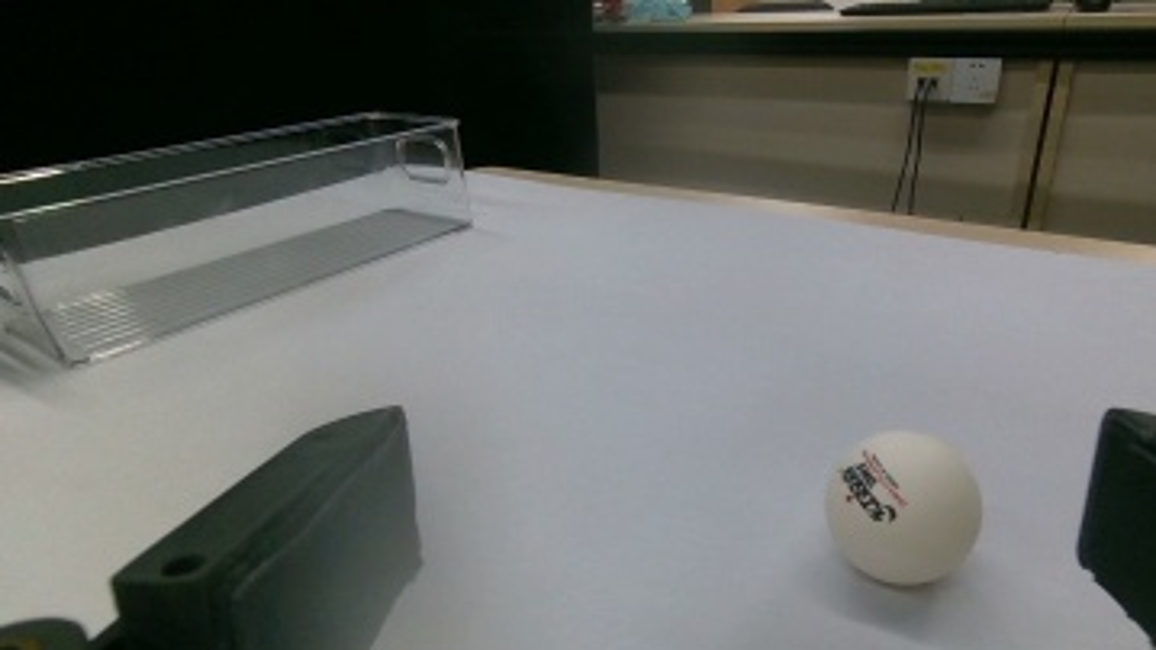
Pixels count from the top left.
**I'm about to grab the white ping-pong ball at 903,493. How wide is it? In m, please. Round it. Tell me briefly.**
Somewhere near 0.04 m.

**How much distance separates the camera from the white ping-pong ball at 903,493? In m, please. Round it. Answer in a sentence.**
Its depth is about 0.17 m.

